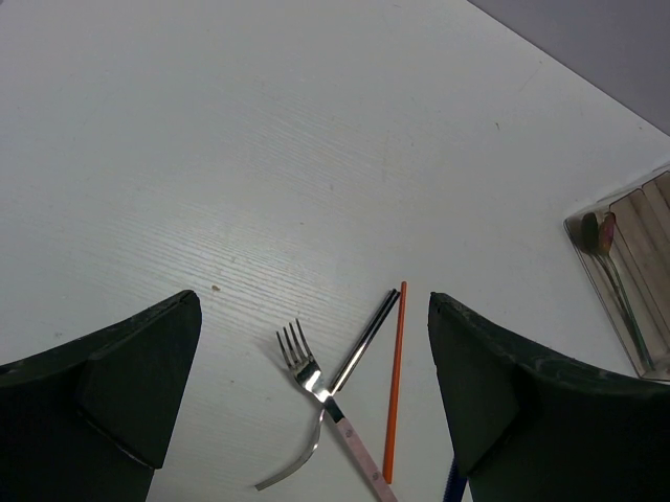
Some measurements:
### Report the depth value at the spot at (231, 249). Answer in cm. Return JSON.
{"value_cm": 36.5}

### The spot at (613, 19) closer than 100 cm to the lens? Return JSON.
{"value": true}

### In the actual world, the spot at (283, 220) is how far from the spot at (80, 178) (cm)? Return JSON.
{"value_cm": 17.3}

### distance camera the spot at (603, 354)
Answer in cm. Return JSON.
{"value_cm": 50.1}

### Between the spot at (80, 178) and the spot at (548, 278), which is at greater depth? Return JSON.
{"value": "spot at (548, 278)"}

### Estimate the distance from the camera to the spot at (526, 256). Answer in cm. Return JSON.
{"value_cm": 49.0}

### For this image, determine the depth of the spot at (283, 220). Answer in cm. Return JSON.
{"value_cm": 38.9}

